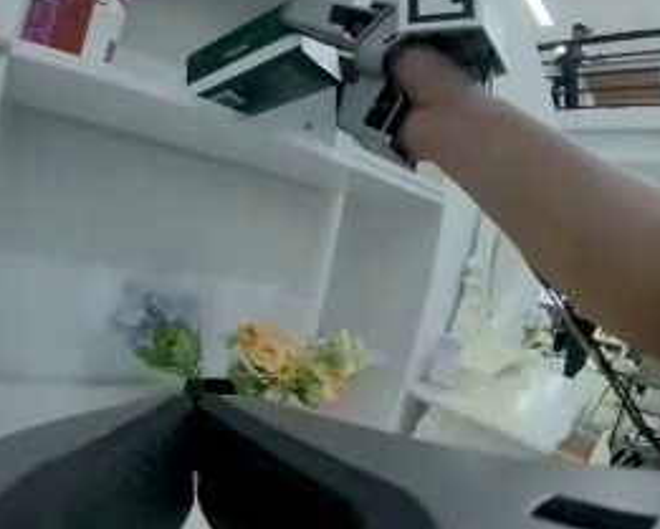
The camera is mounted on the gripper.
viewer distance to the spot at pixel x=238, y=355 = 43.5 centimeters
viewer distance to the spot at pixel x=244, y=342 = 44.6 centimeters
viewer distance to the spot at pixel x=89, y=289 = 51.3 centimeters
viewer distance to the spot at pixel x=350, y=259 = 85.5 centimeters
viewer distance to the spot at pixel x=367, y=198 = 82.2 centimeters
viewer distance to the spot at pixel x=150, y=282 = 58.7 centimeters
